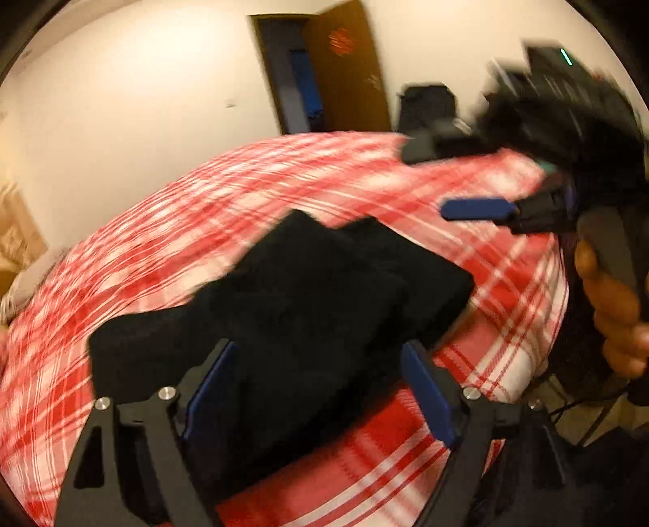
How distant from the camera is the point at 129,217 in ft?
2.681

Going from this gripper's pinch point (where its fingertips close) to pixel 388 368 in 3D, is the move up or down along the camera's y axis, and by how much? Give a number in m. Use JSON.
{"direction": "down", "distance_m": 0.025}

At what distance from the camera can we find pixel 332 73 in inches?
85.99

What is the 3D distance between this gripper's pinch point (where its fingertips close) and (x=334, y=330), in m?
0.027

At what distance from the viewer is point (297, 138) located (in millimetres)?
1092

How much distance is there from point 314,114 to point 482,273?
15.149ft

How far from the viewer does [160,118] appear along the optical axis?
1528mm

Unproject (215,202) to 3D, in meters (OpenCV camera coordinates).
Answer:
(-0.239, -0.174, 0.535)

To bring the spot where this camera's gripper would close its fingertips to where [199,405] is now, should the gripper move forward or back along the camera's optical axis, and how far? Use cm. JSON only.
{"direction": "back", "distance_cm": 6.1}

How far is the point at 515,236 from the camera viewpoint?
240 millimetres

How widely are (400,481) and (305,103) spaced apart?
192.70 inches

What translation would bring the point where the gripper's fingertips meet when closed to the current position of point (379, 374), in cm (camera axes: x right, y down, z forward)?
(4.0, 2.8, 1.7)

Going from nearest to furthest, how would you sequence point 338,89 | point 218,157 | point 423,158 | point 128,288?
1. point 423,158
2. point 128,288
3. point 218,157
4. point 338,89

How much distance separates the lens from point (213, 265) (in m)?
0.317

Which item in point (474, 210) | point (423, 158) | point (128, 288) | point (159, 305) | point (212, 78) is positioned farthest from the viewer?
point (212, 78)

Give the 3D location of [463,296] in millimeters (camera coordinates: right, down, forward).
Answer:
(119, 17, 177)

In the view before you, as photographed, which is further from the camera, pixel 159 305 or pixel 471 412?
pixel 159 305

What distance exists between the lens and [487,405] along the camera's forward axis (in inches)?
2.43

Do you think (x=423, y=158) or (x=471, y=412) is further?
(x=423, y=158)

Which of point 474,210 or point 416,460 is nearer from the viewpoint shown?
point 416,460

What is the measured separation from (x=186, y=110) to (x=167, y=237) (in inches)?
80.31

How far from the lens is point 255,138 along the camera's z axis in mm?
2180

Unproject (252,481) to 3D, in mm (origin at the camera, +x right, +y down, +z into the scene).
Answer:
(-40, 126, 110)

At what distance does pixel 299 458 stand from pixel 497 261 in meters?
0.261

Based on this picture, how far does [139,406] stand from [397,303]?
0.154 meters

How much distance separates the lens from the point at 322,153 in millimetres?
700
